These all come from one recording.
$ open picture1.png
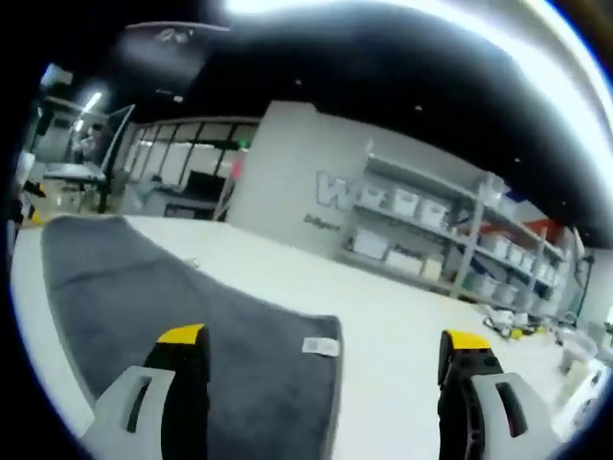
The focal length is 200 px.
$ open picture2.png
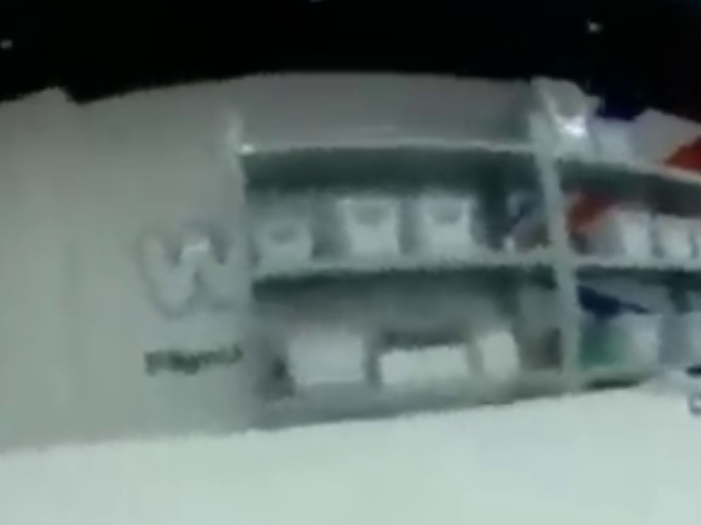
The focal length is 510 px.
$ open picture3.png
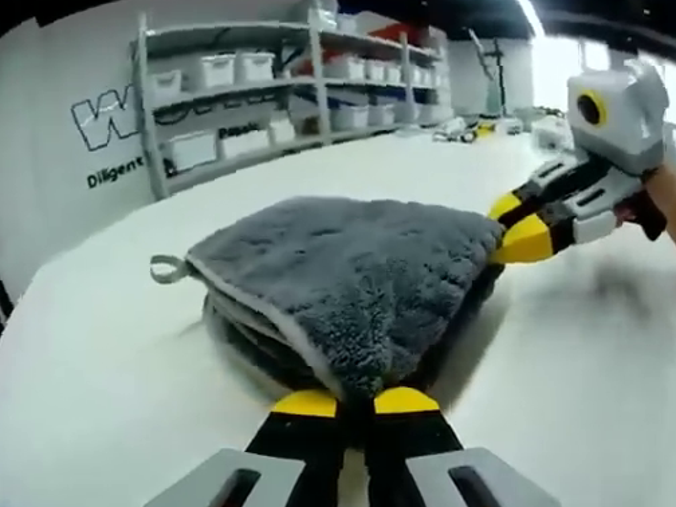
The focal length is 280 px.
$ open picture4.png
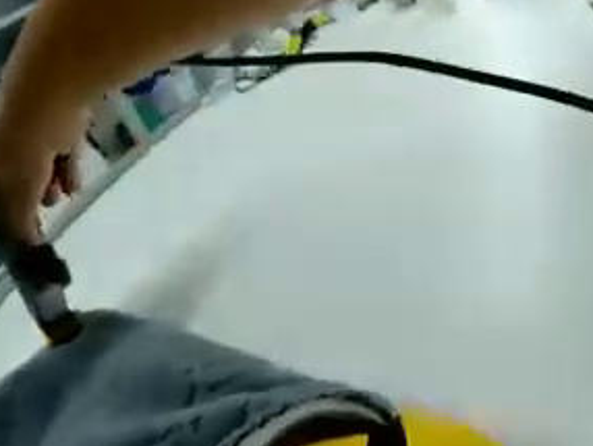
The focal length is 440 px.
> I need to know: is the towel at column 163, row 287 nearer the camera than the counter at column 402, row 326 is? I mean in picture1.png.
Yes.
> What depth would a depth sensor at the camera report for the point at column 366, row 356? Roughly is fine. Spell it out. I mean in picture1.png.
Twenty-seven centimetres.
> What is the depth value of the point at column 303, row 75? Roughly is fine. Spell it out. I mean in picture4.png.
Seventy-six centimetres.
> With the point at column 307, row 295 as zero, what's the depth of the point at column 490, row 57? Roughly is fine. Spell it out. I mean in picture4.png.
Thirteen centimetres.
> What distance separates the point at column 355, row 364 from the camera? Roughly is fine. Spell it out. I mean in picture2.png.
Two hundred thirty-seven centimetres.
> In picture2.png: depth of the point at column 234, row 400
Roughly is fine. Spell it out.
Two hundred fifty-six centimetres.
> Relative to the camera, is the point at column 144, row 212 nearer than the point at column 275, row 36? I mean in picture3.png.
Yes.
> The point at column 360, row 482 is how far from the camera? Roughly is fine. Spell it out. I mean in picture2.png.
Fifty-five centimetres.
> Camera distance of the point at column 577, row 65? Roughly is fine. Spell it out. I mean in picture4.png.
Twenty-four centimetres.
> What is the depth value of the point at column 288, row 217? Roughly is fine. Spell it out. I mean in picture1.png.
Two hundred eighty centimetres.
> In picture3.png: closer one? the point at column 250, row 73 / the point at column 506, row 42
The point at column 250, row 73.
